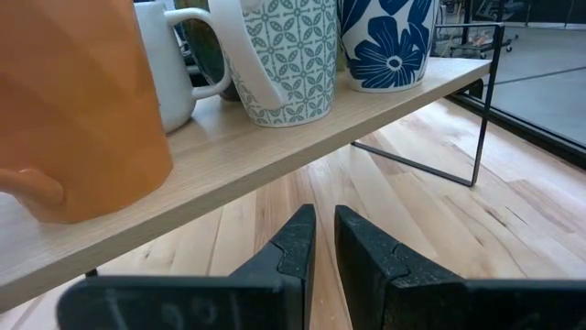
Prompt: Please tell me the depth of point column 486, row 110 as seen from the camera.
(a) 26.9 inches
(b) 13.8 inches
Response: b

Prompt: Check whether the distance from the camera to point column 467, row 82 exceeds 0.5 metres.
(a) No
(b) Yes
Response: a

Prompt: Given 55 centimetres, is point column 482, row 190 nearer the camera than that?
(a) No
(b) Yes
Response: b

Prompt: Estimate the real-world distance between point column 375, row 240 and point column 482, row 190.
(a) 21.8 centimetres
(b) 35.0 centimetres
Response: b

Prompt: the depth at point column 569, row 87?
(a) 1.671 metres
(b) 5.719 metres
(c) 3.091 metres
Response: c

